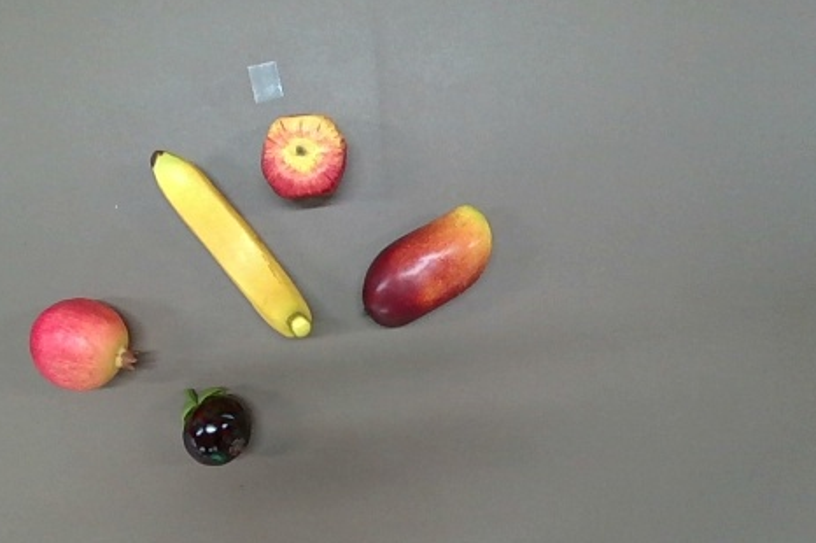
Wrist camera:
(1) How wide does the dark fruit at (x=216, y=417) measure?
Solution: Approximately 5.6 centimeters.
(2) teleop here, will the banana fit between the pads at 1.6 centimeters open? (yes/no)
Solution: no
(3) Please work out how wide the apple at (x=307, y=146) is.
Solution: Best guess: 6.4 centimeters.
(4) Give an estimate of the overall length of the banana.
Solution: It's about 19.1 centimeters long.
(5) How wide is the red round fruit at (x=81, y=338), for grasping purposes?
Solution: The red round fruit at (x=81, y=338): about 7.7 centimeters.
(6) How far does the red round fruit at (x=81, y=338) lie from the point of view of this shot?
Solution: It's about 54.2 centimeters away.
